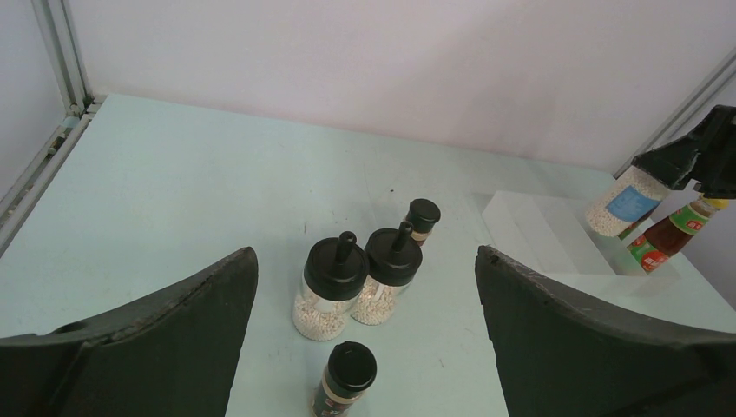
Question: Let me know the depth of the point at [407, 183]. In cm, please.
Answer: 66.8 cm

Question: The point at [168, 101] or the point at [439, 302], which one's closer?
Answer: the point at [439, 302]

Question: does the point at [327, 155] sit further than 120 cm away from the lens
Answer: no

